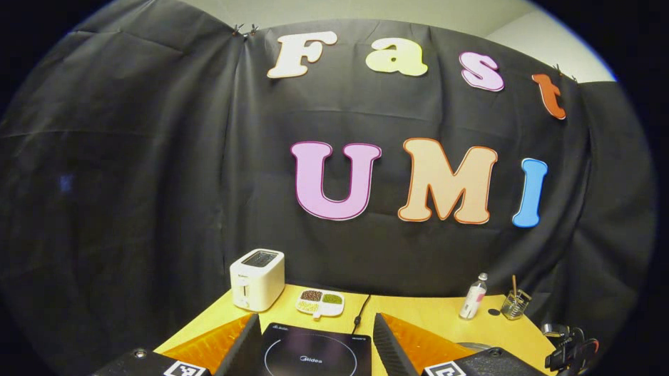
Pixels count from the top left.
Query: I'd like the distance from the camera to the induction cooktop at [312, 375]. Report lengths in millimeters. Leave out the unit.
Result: 274
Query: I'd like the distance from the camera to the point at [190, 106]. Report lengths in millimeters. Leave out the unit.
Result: 659
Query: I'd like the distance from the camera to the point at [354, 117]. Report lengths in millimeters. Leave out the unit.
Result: 717
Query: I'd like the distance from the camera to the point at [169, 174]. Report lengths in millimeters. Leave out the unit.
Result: 609
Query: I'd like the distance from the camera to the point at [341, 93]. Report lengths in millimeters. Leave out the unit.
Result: 731
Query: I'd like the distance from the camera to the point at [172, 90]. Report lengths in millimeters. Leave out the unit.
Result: 575
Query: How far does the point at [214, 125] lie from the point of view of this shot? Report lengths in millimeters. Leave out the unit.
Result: 775
